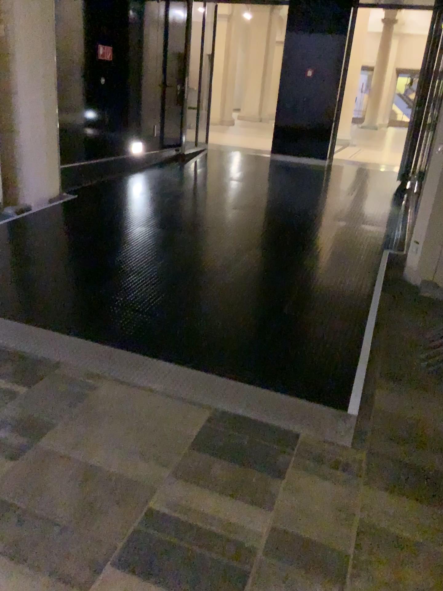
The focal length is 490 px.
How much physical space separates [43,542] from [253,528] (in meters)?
0.74

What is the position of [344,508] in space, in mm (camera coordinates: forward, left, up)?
(1944, -488, -866)

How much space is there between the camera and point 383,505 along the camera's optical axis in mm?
1975

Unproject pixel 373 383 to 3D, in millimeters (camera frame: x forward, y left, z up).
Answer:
(2852, -890, -547)

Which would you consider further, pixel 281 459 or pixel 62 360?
pixel 62 360

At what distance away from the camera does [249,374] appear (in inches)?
109

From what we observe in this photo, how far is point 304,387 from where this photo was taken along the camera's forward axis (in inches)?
106

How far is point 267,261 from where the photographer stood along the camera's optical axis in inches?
169

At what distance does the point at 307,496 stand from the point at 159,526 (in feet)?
1.99

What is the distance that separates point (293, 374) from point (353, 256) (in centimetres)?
218

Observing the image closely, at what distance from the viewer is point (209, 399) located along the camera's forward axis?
2.55 m

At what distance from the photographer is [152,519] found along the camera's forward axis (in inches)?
71.5

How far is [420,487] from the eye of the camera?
6.86ft

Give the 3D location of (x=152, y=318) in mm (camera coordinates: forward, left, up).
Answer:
(3283, 457, -198)

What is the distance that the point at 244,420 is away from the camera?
2.41 m

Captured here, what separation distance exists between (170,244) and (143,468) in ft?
8.69

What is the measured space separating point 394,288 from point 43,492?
3407mm

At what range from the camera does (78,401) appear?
2.45 metres

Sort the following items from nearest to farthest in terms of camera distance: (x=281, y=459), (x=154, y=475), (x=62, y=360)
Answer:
(x=154, y=475) < (x=281, y=459) < (x=62, y=360)

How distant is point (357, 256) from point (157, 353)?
252 centimetres

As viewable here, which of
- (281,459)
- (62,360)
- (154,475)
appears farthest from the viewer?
(62,360)

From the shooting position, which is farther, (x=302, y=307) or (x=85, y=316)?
(x=302, y=307)
